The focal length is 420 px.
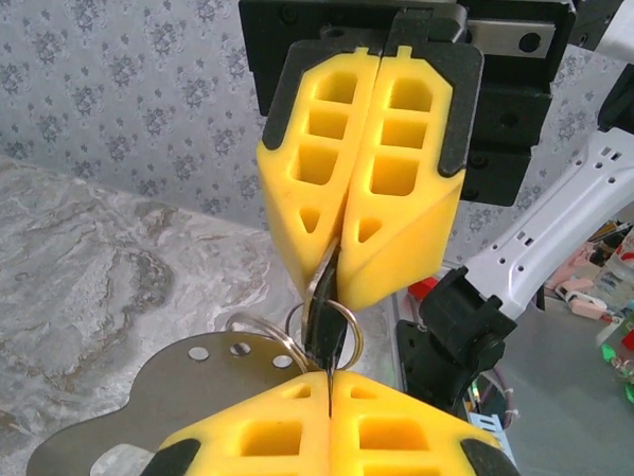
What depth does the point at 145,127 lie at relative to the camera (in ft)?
2.278

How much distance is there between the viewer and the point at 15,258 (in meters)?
0.478

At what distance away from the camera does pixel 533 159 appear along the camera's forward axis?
677 mm

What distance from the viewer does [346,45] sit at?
116 mm

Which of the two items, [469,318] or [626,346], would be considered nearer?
[469,318]

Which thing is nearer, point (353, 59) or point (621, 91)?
point (353, 59)

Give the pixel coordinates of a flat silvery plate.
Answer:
(180, 393)

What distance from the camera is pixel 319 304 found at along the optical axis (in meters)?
0.092

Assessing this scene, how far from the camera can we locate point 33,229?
0.527m

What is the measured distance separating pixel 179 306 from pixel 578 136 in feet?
2.131

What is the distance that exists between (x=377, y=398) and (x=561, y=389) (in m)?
0.602

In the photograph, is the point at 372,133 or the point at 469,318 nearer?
the point at 372,133

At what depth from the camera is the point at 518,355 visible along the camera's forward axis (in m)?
0.591

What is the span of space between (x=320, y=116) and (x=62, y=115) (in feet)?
2.441

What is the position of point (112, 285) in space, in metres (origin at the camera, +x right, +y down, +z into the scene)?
(-0.238, 0.056, 0.486)

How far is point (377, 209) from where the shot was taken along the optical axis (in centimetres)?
9.4

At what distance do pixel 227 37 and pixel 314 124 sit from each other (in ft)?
1.943

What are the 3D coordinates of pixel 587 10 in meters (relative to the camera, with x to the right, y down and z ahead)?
(0.132, -0.111, 0.200)
